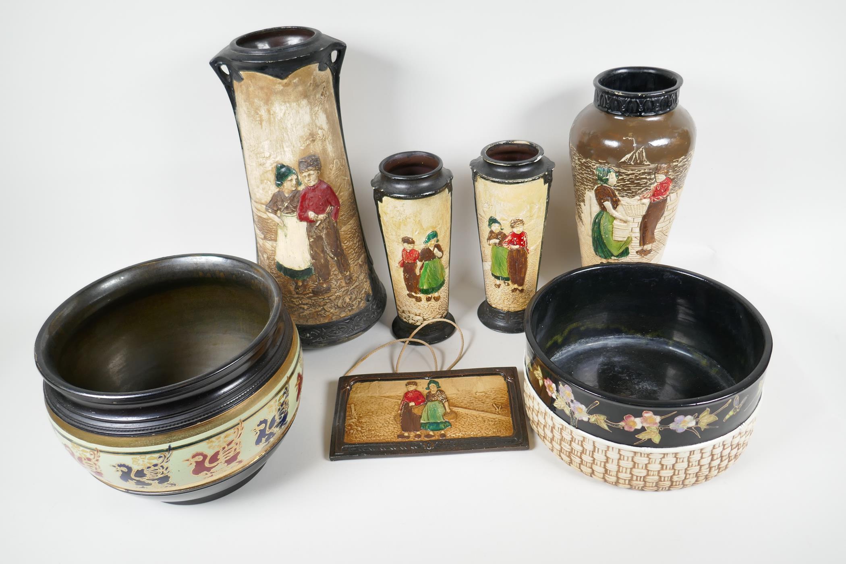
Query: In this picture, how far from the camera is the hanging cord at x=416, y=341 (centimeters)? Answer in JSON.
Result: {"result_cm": 104.8}
